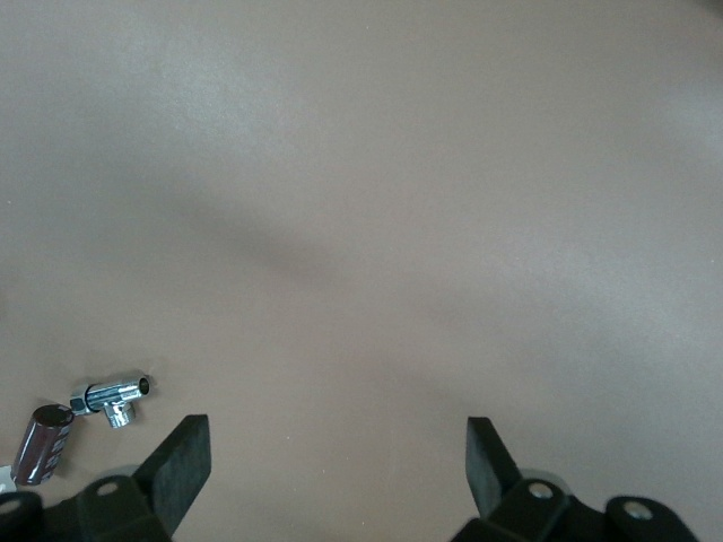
Q1. camera to pixel (281, 478) distance pls
[inches]
A1. approximately 14.8 inches

Q2. I want to know how far pixel (389, 473) is from the camera. [inches]
A2. approximately 14.6 inches

Q3. Which one is deeper in the image, pixel (52, 318) or pixel (29, 507)?
A3. pixel (52, 318)

Q4. How far is pixel (29, 446) from where the picture was taken? [inches]
A4. approximately 14.1 inches

Q5. I'd like the distance from the camera to pixel (472, 43). [inches]
A5. approximately 12.4 inches

Q6. Is the camera more than 30 inches away from pixel (333, 145)?
A6. no

